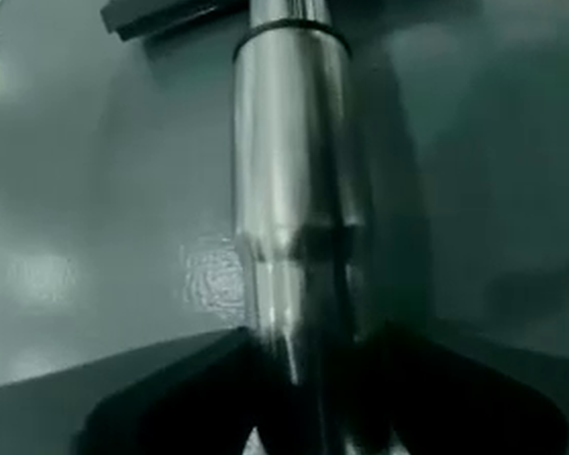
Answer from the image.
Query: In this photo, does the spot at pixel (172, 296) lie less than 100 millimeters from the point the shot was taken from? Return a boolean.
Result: False
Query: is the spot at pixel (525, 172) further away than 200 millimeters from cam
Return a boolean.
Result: False
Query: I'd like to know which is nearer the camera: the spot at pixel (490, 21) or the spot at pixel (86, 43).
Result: Should be the spot at pixel (490, 21).
